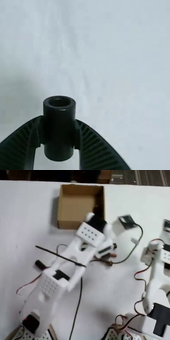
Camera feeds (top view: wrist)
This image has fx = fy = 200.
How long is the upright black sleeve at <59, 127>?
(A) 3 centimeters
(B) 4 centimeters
(B)
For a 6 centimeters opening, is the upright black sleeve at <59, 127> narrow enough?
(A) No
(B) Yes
(B)
